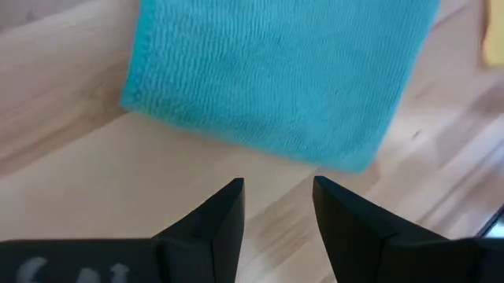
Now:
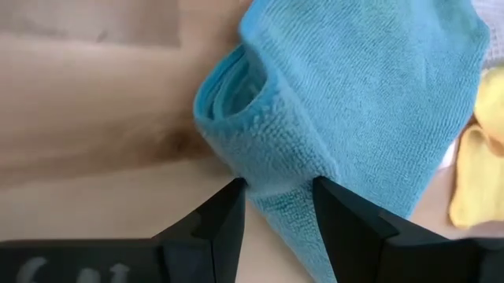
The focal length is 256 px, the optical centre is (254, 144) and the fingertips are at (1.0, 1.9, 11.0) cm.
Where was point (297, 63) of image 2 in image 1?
out of view
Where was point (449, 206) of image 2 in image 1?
[482, 46]
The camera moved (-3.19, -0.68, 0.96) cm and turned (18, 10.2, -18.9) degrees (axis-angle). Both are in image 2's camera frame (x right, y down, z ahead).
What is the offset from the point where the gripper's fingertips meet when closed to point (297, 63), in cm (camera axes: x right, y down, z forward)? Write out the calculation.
Same point in image 1: out of view, so can't triangulate
Estimated depth ≈ 12.0 cm
Right of the camera = (x - centre x) × depth / focal length = (297 - 254) × 12.0 / 256 = 2.0 cm
Down from the camera = (y - centre y) × depth / focal length = (63 - 144) × 12.0 / 256 = -3.8 cm
Offset = (right, down, depth) - fingertips = (2.0, -3.8, 12.0) - (1.0, 1.9, 11.0) = (1.0, -5.7, 1.0) cm
Between the fingers? no
